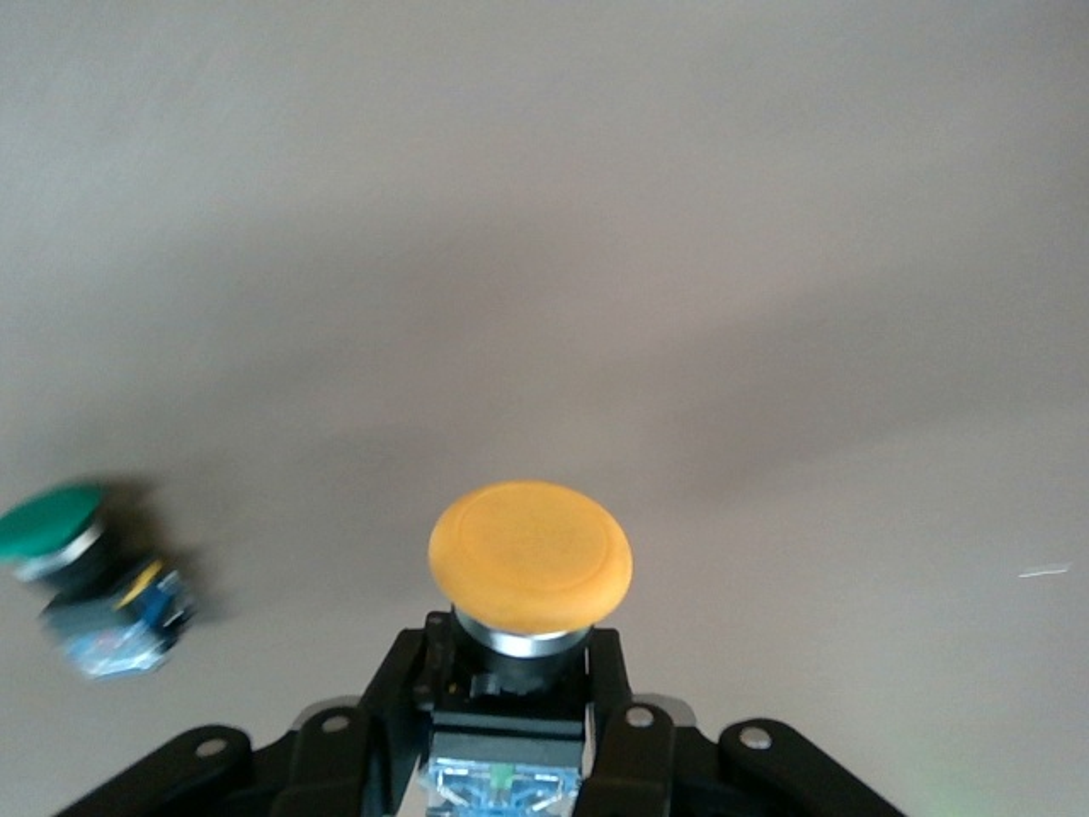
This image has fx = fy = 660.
After swapping the positions of the yellow-capped button @ (528, 554) and the green button @ (43, 526) in an editor, which side of the green button @ (43, 526) is the yellow-capped button @ (528, 554) on, left or right? left
Which arrow key, right or left, moves a cursor on this image from the green button @ (43, 526) toward the yellow-capped button @ (528, 554)? right
If the two objects were slid sideways until they lined up along the camera's line of sight, which would be blocked from view, the yellow-capped button @ (528, 554) or the green button @ (43, 526)? the green button
